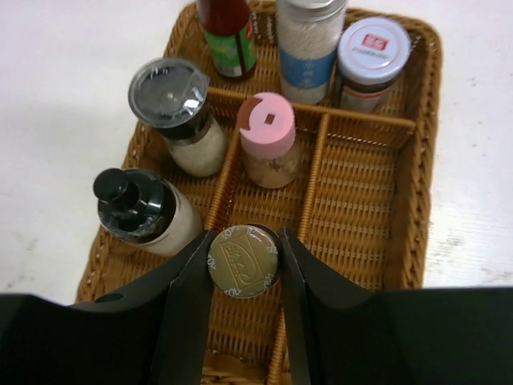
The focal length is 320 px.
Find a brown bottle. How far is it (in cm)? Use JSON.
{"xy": [225, 19], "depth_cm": 29.8}
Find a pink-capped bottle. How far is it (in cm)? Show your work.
Position in the image: (271, 154)
Endpoints: (241, 145), (295, 136)
Size in pixels = √((295 − 241)² + (145 − 136)²) = 55 px
Actual size ≈ 4.6 cm
Depth = focal length × actual size ÷ size in pixels = 320 × 4.6 ÷ 55 = 26.8 cm
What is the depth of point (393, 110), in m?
0.362
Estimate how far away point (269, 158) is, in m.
0.278
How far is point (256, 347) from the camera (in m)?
0.306
